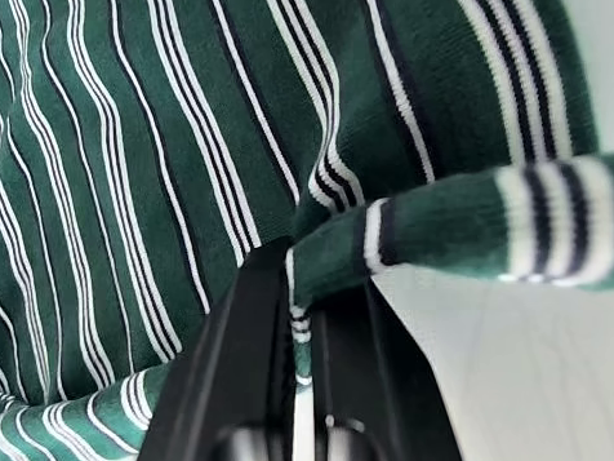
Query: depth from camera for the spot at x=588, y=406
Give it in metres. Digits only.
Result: 0.091
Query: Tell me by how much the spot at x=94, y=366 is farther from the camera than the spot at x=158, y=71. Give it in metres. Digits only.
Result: 0.022
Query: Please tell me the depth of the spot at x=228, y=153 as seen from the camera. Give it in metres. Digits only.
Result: 0.119
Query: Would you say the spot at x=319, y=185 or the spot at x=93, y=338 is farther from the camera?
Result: spot at x=93, y=338
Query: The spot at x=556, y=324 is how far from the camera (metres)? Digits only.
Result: 0.092
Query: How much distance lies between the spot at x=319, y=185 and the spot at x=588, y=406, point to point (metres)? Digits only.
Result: 0.082
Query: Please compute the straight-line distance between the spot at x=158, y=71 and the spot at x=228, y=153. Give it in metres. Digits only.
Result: 0.047
